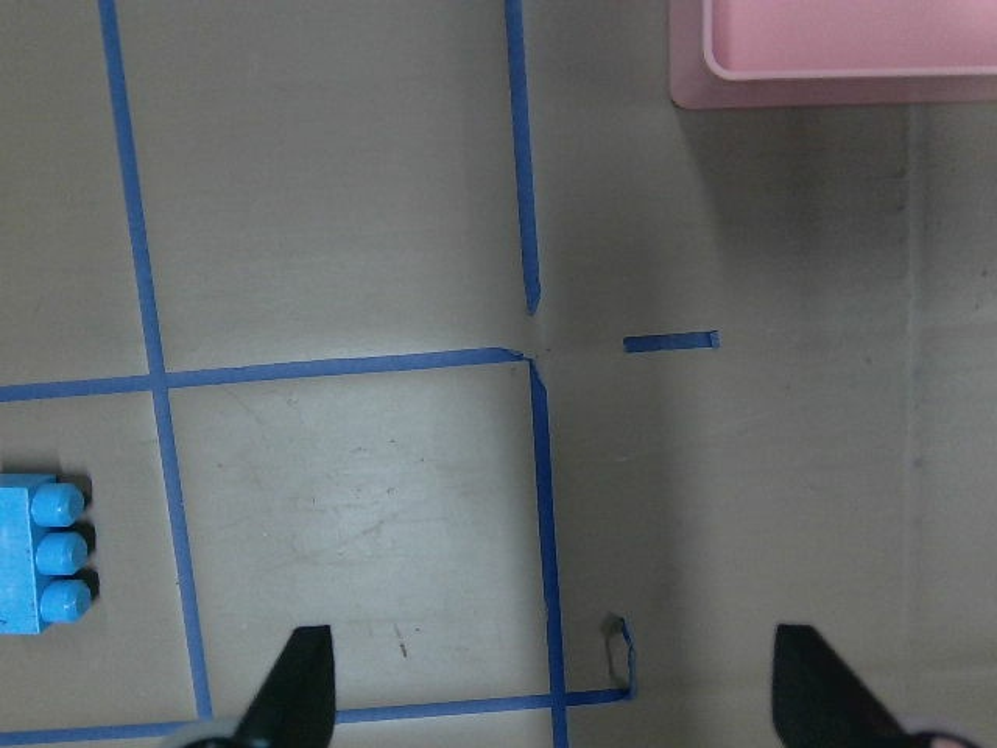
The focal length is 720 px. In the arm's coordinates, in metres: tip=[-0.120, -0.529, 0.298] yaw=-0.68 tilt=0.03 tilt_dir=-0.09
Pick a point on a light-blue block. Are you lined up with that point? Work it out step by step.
Light-blue block: at (39, 557)
Going straight down, the gripper lands at: (515, 419)
Error right in the image ≈ -0.297 m
Error up in the image ≈ -0.074 m
Image right, in the arm's axes = (cos(yaw), sin(yaw)) = (cos(-0.68), sin(-0.68)) = (0.778, -0.629)
Image up, in the arm's axes = (-sin(yaw), cos(yaw)) = (0.629, 0.778)
Move = error right · image right + error up · image up = -0.297 · (0.778, -0.629) + (-0.074) · (0.629, 0.778) = (-0.278, 0.129) m
Goal = tip + move = (-0.120, -0.529) + (-0.278, 0.129) = (-0.398, -0.400) m
Length of the move = √((-0.278)² + 0.129²) = 0.306 m
Lined up (within 0.02 m)? 0.306 ≥ 0.02, so no
